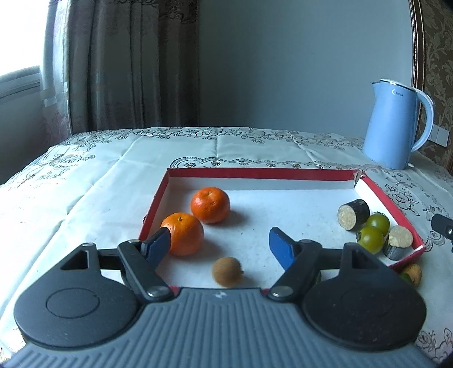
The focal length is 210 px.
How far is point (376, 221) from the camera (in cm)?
20.4
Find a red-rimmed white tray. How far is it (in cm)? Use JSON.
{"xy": [376, 188], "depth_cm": 26.2}
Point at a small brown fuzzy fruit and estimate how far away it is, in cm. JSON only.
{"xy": [228, 272], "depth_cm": 15.7}
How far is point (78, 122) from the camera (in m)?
0.596
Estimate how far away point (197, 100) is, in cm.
126.2
